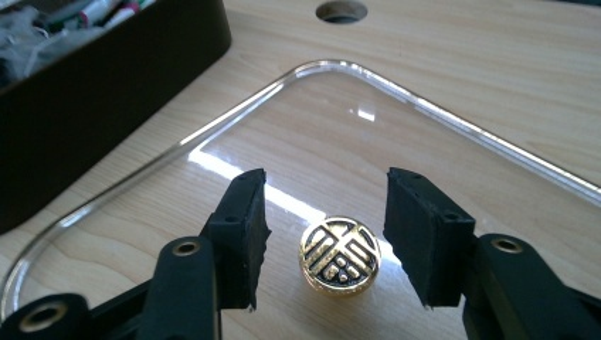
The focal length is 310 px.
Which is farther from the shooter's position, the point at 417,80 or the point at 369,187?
the point at 417,80

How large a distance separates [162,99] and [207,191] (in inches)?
3.54

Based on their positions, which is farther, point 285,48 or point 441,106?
point 285,48

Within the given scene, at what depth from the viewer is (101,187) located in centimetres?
18.7

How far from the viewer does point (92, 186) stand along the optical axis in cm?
18.8

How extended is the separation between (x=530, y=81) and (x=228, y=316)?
25.1cm

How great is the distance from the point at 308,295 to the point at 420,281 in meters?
0.075

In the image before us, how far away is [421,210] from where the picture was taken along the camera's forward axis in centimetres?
7.8

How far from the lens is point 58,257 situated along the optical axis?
16.1cm

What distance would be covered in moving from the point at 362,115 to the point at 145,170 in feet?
0.477

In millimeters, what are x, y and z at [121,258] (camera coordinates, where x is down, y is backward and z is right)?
(46, -158, -93)

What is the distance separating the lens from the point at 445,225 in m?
0.070

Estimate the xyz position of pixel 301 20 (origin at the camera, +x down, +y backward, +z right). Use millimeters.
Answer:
(-142, -291, 1)

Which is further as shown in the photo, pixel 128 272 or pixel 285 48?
pixel 285 48

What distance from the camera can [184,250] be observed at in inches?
2.67

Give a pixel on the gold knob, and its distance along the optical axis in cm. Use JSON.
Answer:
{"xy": [338, 255], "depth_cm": 13.6}

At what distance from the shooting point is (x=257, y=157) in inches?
7.60

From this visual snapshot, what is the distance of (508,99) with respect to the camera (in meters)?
0.211
